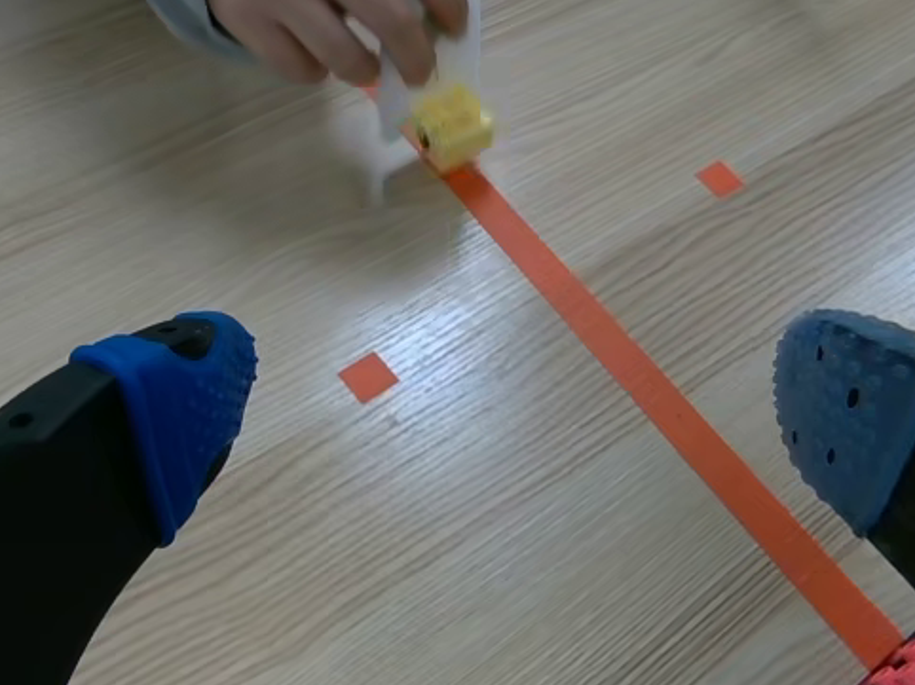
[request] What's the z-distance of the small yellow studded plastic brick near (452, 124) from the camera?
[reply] It's roughly 0.375 m from the lens.
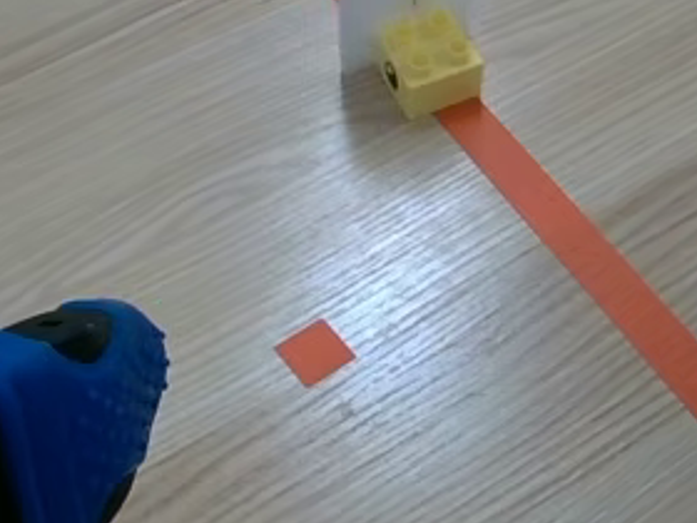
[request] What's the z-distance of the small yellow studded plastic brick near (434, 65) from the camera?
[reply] It's roughly 0.374 m from the lens.
